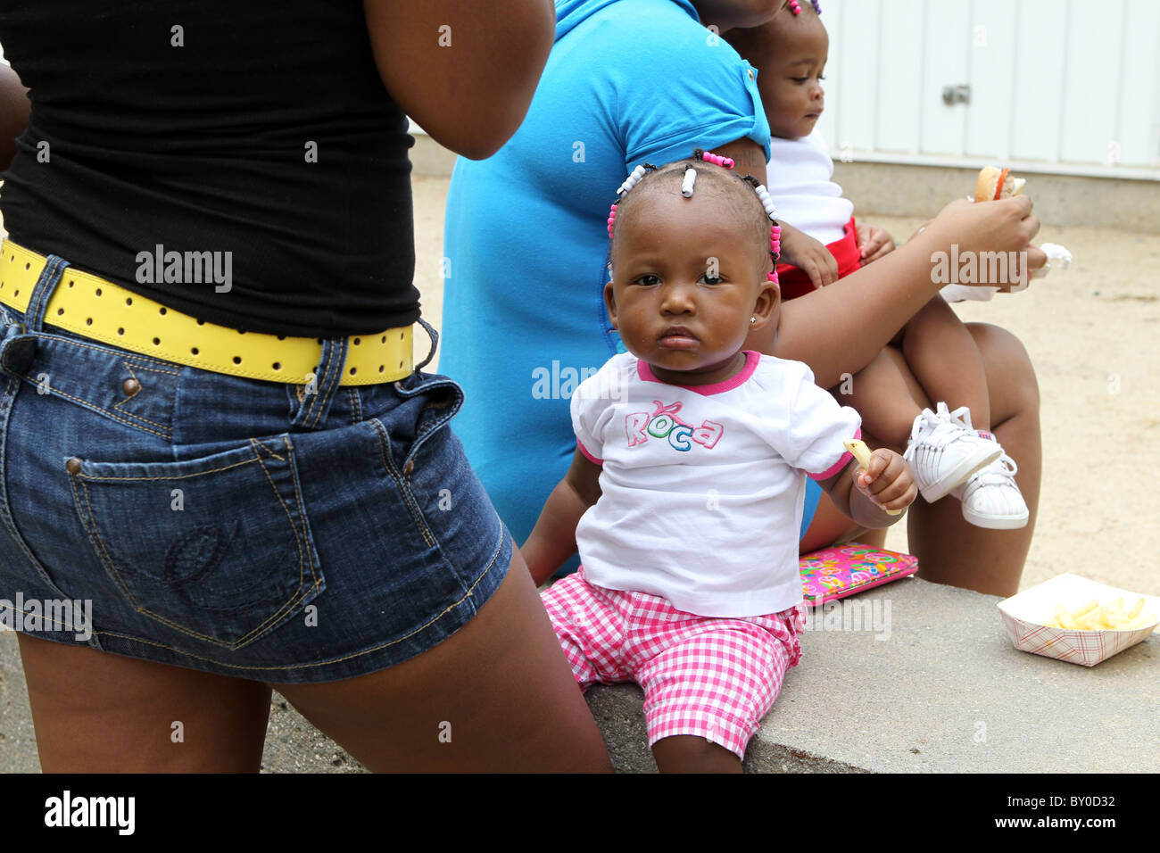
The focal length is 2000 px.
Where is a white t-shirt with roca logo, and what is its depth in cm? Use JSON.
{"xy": [706, 481], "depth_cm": 157.7}
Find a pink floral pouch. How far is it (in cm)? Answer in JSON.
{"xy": [850, 571], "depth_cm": 181.1}
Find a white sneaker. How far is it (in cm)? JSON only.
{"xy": [947, 451], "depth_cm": 174.9}
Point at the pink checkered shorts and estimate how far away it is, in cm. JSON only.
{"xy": [676, 657], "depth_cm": 155.2}
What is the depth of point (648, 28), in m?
1.691
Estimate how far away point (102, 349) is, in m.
1.204
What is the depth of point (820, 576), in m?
1.800
